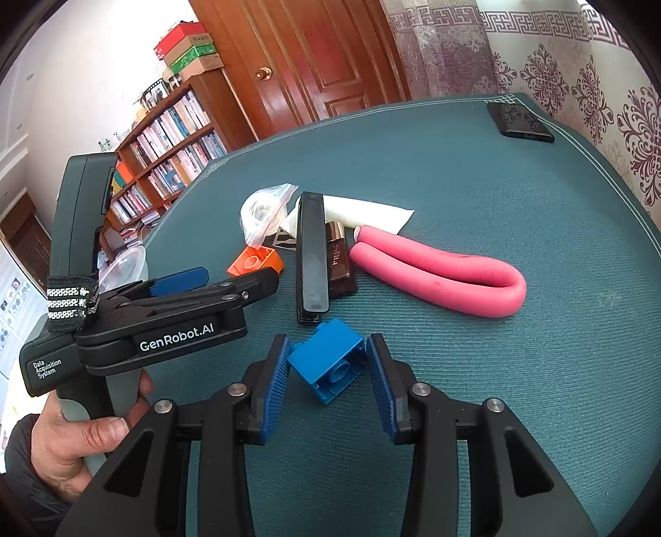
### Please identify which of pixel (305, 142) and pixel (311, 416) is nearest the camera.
Pixel (311, 416).

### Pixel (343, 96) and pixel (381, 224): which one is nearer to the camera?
Pixel (381, 224).

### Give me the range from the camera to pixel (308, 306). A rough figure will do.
14 cm.

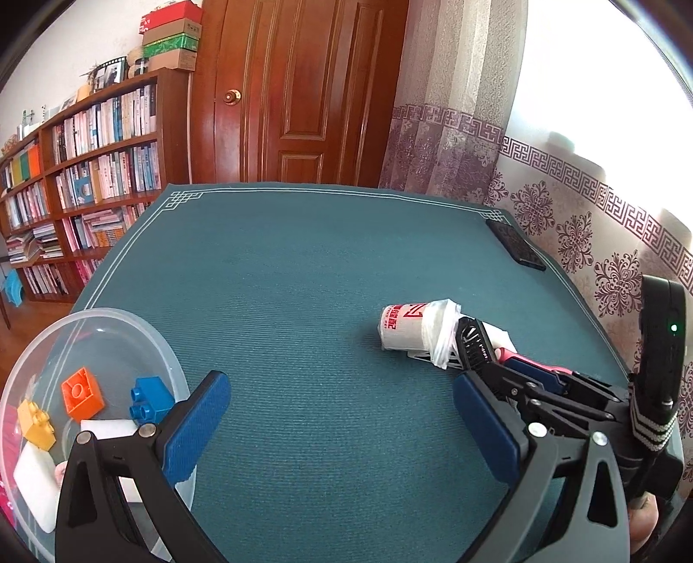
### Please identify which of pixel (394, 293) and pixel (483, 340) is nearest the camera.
Pixel (483, 340).

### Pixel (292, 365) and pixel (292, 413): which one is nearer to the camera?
Pixel (292, 413).

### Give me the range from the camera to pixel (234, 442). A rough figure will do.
15 cm.

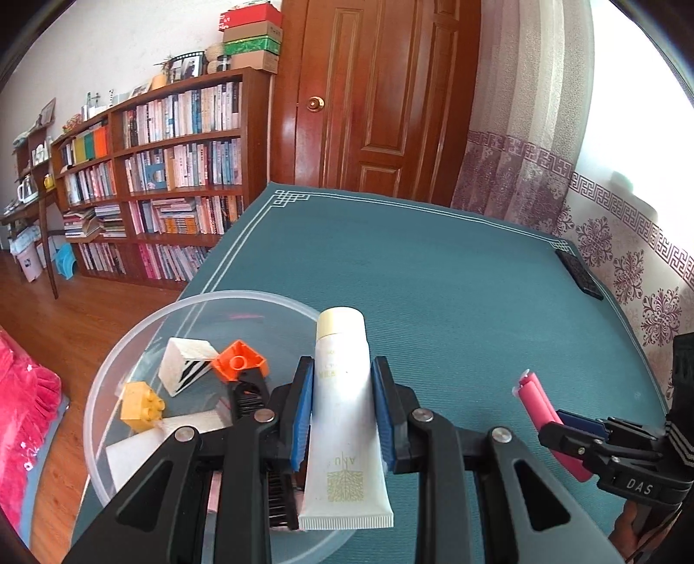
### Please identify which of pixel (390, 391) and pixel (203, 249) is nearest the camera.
Pixel (390, 391).

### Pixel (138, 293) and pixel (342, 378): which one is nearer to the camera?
Pixel (342, 378).

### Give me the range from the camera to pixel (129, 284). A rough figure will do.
129 cm.

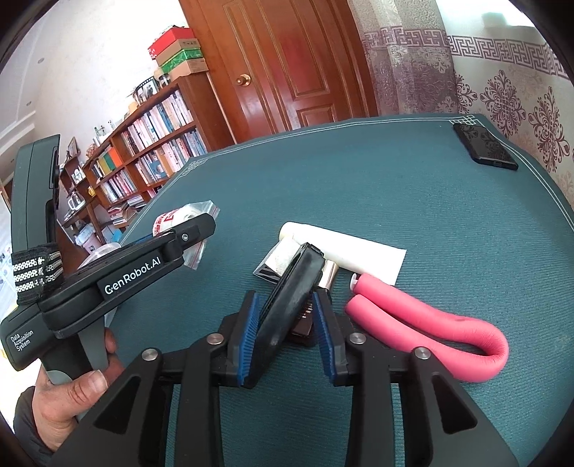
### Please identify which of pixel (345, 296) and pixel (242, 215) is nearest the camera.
Pixel (345, 296).

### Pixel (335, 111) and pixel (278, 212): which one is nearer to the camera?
Pixel (278, 212).

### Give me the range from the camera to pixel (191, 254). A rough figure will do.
16 cm.

